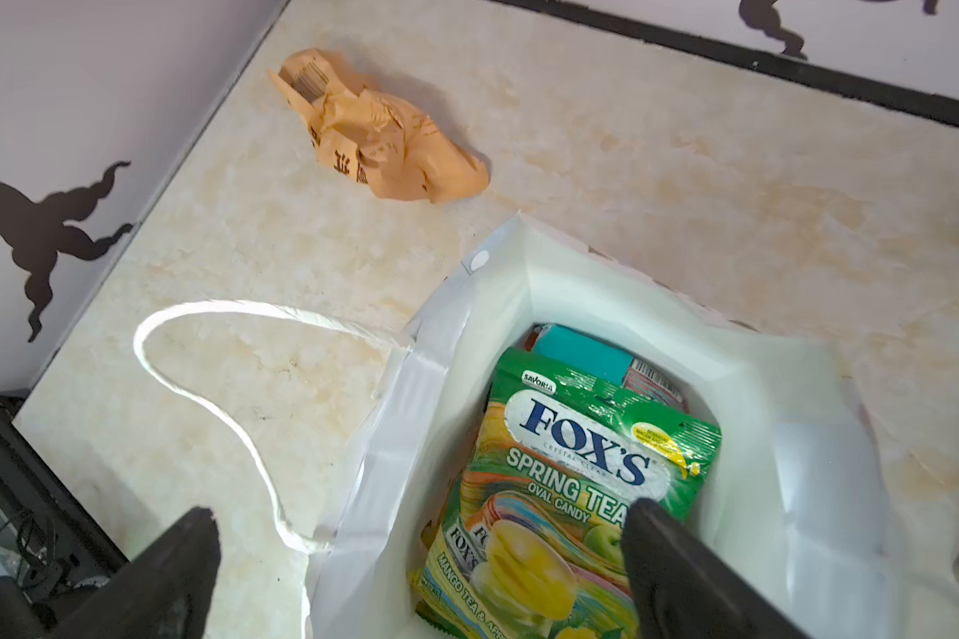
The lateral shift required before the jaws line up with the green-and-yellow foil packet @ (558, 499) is 84 mm to the right.
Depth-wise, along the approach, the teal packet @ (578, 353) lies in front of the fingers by 201 mm.
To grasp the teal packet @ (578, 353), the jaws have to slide right.
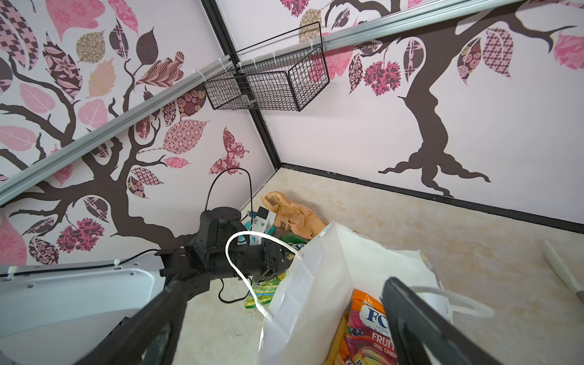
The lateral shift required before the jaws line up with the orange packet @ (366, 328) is 151 mm to the right.
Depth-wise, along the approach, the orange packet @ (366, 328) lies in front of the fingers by 145 mm.
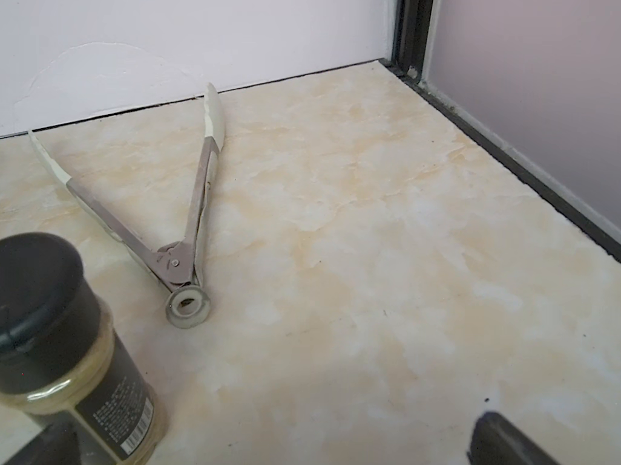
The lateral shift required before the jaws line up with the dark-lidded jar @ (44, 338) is 62 mm to the left.
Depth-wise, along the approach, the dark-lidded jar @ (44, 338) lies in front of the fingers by 24 mm.
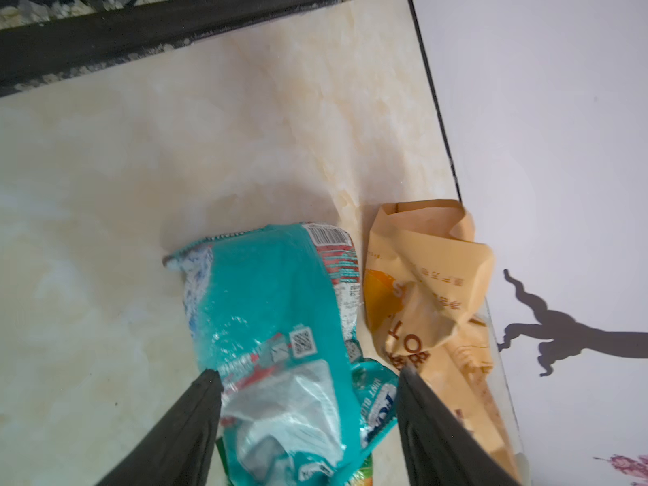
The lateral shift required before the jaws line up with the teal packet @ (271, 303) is 16 mm to the left.
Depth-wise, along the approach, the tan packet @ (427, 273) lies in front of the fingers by 79 mm.
